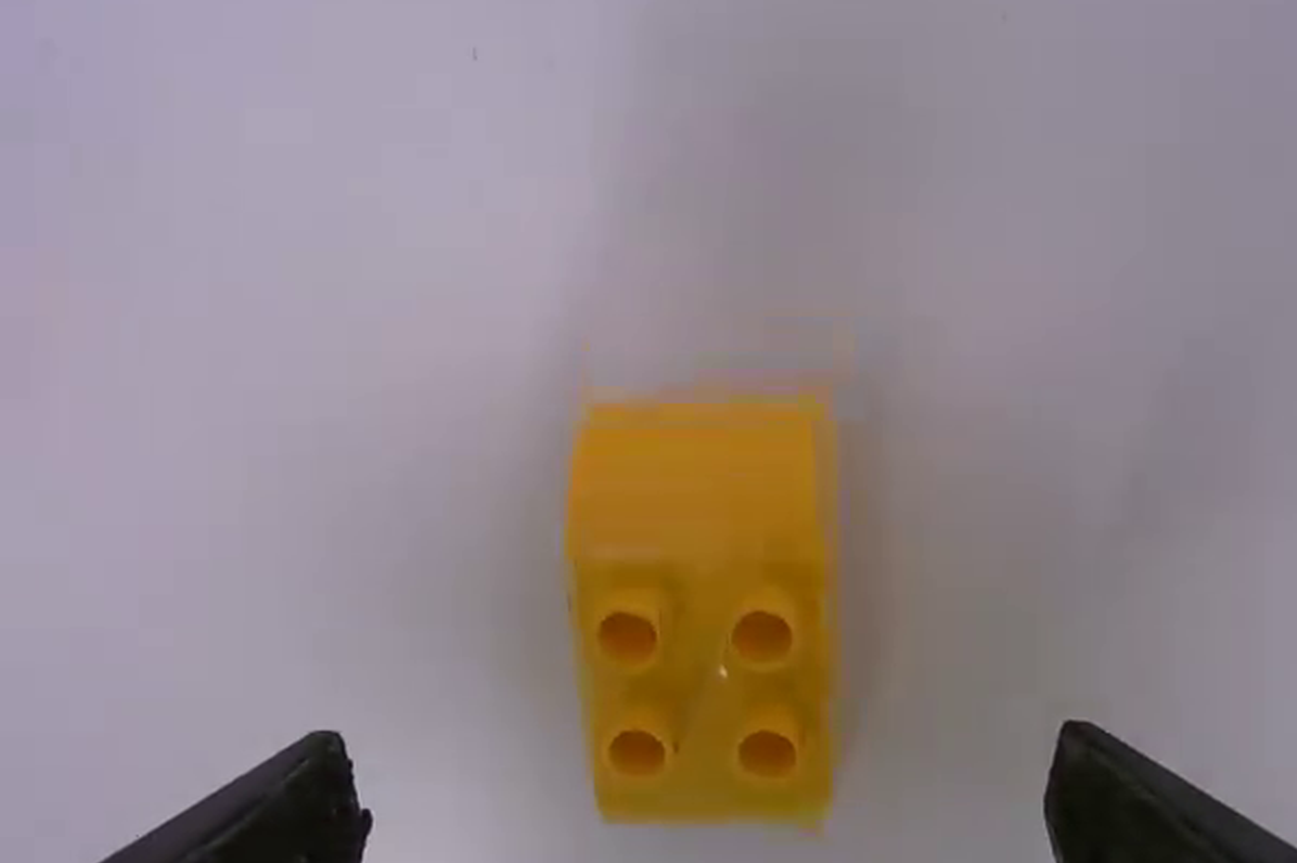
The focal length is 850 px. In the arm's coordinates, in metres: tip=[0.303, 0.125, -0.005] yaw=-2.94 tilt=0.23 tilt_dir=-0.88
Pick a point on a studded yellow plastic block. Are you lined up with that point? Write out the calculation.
Studded yellow plastic block: at (705, 521)
Going straight down, the gripper lands at: (710, 735)
Gap right in the image ~ 0.000 m
Gap up in the image ~ 0.026 m
Image right, in the arm's axes = (cos(yaw), sin(yaw)) = (cos(-2.94), sin(-2.94)) = (-0.980, -0.200)
Image up, in the arm's axes = (-sin(yaw), cos(yaw)) = (0.200, -0.980)
Move = gap right * image right + gap up * image up = 0.000 * (-0.980, -0.200) + 0.026 * (0.200, -0.980) = (0.005, -0.025) m
Goal = tip + move = (0.303, 0.125) + (0.005, -0.025) = (0.308, 0.100) m
Length of the move = sqrt(0.005**2 + (-0.025)**2) = 0.025 m
Lined up (within 0.02 m)? 0.025 >= 0.02, so no
